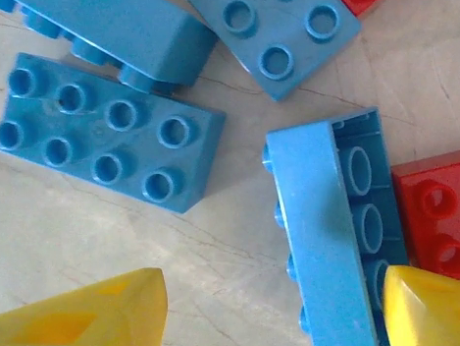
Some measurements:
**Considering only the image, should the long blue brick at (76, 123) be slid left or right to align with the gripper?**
right

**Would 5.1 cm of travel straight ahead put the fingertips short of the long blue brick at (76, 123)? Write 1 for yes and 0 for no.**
0

